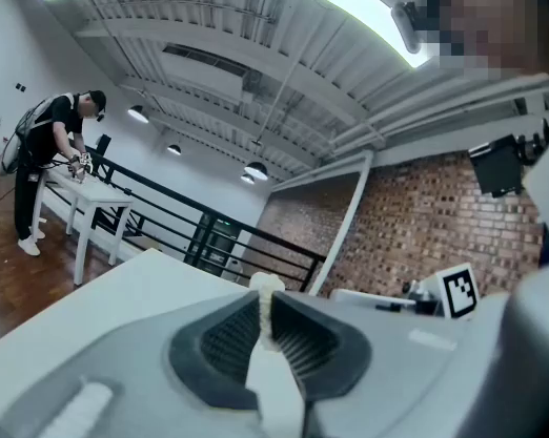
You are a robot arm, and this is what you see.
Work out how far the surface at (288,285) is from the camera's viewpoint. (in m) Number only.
2.64
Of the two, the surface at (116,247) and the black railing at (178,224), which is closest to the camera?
surface at (116,247)
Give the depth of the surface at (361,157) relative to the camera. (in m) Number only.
2.04
